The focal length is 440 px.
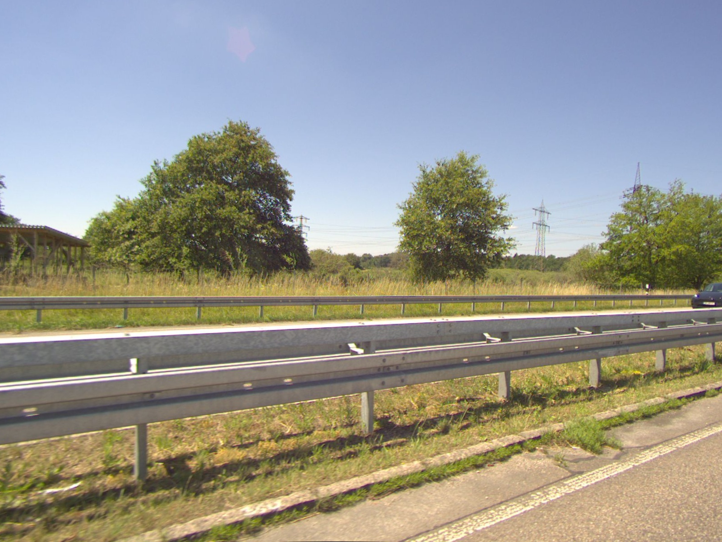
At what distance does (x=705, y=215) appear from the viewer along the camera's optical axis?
57.2m

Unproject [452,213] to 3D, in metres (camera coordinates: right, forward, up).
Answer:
(6.25, 30.86, 3.77)

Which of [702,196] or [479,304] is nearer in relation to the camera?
[479,304]

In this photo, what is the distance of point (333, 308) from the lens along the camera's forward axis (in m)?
16.7

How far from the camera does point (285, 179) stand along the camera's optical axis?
37.3 m

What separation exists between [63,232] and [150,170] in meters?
7.82

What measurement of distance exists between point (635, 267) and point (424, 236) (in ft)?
115

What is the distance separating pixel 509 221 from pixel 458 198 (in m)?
5.17

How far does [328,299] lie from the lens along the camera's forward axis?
1564 centimetres

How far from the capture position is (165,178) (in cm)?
3373

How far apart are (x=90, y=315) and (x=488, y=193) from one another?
1090 inches

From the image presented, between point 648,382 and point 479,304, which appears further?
point 479,304

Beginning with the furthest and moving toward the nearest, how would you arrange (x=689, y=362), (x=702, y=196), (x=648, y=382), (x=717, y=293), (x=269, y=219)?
(x=702, y=196), (x=269, y=219), (x=717, y=293), (x=689, y=362), (x=648, y=382)

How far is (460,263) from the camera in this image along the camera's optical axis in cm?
3132

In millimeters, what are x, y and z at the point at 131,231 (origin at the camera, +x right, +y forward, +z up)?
(-17847, 33647, 2921)

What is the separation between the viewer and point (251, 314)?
1361 cm

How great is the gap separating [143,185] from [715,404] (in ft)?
123

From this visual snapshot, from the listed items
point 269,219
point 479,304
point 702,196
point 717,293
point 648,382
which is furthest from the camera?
point 702,196

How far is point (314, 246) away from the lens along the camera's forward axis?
76735mm

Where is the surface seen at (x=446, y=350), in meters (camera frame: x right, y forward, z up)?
(0.83, 4.34, -0.74)

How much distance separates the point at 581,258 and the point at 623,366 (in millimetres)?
52828

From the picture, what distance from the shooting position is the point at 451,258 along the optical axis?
31.5 meters

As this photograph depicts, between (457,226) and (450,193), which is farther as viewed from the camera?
(457,226)
